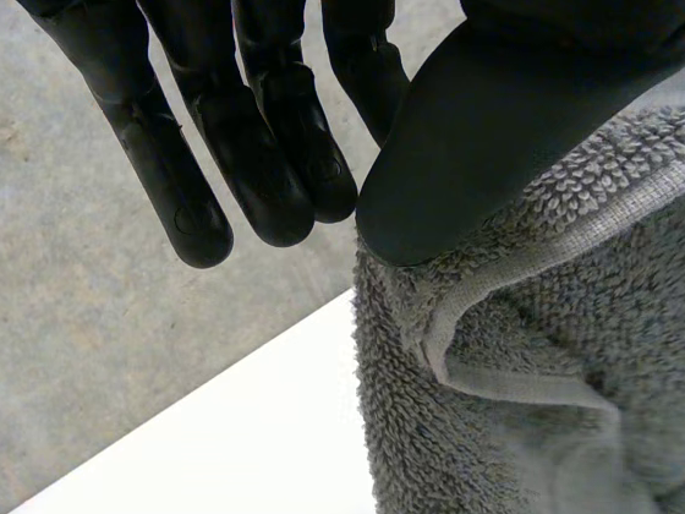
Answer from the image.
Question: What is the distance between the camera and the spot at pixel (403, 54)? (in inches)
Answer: 29.6 inches.

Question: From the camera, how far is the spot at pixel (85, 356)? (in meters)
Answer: 0.627 meters.

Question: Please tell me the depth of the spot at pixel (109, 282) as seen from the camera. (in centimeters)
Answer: 62.5 centimeters.

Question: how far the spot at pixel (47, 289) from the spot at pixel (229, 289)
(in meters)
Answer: 0.230 meters.

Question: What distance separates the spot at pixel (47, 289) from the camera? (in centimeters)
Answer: 59.5 centimeters.

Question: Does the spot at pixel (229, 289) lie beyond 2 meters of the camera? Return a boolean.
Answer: False

